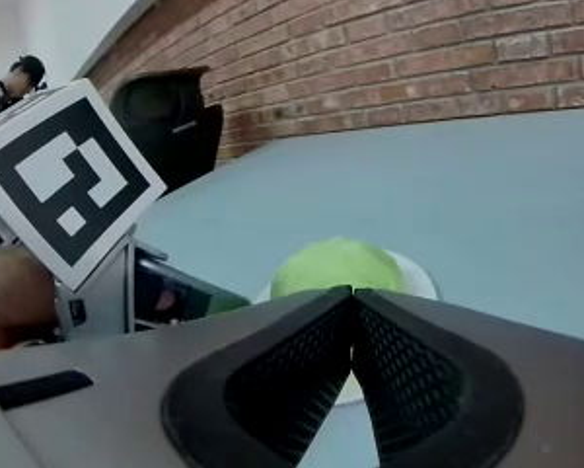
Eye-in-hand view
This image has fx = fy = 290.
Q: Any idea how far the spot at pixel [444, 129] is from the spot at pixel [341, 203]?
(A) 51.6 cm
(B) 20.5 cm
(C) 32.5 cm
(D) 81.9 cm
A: (C) 32.5 cm
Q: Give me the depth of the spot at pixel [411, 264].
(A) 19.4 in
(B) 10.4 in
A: (B) 10.4 in
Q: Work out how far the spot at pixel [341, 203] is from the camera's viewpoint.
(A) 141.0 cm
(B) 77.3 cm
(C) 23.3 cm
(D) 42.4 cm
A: (D) 42.4 cm
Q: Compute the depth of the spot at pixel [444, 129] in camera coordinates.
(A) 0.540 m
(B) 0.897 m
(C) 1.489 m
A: (A) 0.540 m
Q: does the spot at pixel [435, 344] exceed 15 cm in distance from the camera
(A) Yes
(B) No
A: (B) No
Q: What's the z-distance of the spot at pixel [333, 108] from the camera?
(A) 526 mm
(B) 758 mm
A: (B) 758 mm
